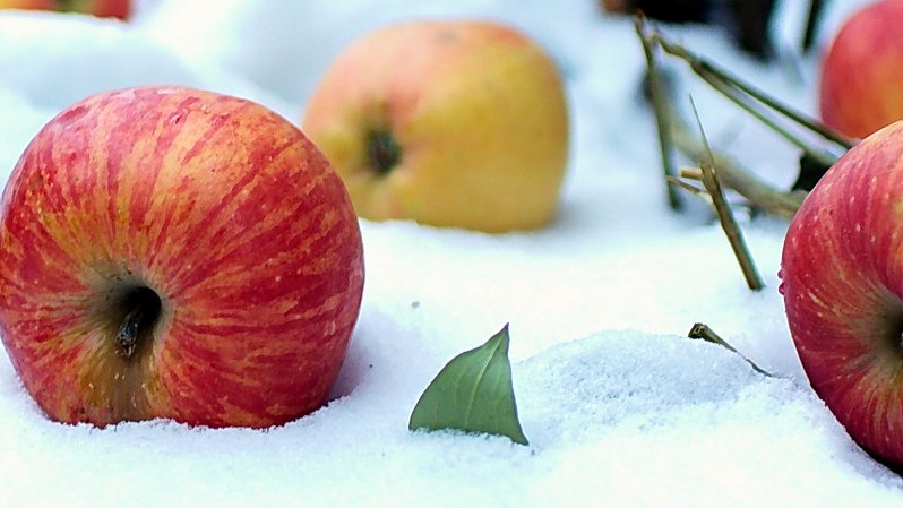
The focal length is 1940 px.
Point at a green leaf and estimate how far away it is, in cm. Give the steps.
Location: (473, 394)
Opposite edges: (411, 429), (509, 366)
Size in pixels = sqrt((509 - 411)^2 + (429 - 366)^2) = 117 px
Real size: about 2.3 cm
Distance = focal length * real size / size in pixels = 1940 * 2.3 / 117 = 38.1 cm
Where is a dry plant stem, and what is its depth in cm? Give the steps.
Location: (756, 95)
Opposite edges: (652, 34), (846, 149)
Size in pixels = sqrt((846 - 652)^2 + (149 - 34)^2) = 226 px
Real size: about 5.4 cm
Distance = focal length * real size / size in pixels = 1940 * 5.4 / 226 = 46.4 cm
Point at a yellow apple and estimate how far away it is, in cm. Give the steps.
Location: (445, 126)
Opposite edges: (311, 98), (567, 149)
Size in pixels = sqrt((567 - 311)^2 + (149 - 98)^2) = 261 px
Real size: about 7.0 cm
Distance = focal length * real size / size in pixels = 1940 * 7.0 / 261 = 52.0 cm
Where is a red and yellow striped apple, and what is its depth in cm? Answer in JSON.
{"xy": [174, 264], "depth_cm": 38.2}
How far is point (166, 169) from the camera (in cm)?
38.6
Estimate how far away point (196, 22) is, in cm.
60.8
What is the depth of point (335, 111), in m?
0.523
